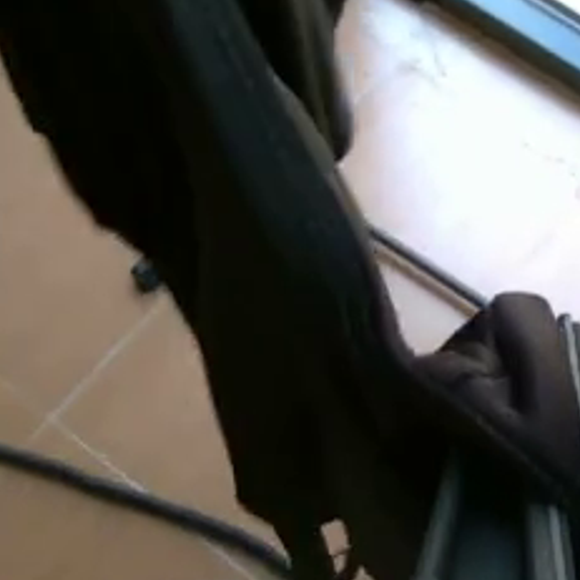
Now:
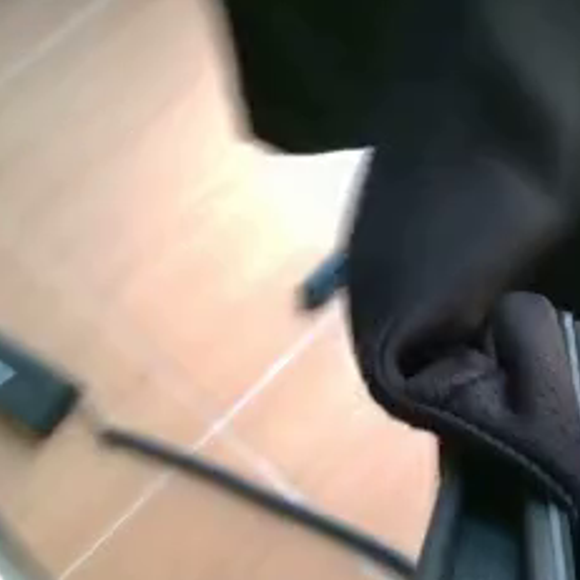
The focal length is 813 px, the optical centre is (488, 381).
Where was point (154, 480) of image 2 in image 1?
out of view
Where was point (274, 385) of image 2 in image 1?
[108, 374]
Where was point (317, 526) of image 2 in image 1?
[162, 515]
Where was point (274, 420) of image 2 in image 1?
[110, 410]
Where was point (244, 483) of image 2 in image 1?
[81, 477]
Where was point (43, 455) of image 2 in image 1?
out of view
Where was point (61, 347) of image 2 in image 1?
out of view
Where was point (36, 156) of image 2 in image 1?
out of view
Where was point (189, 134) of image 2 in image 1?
out of view
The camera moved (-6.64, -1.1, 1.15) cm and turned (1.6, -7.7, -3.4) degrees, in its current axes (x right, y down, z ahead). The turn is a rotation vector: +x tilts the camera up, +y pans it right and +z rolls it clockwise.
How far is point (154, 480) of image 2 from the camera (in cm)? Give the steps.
Match in image 1: out of view, so can't triangulate
Estimated depth ≈ 118.4 cm
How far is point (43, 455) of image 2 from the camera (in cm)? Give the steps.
Match in image 1: out of view, so can't triangulate
Estimated depth ≈ 119.9 cm
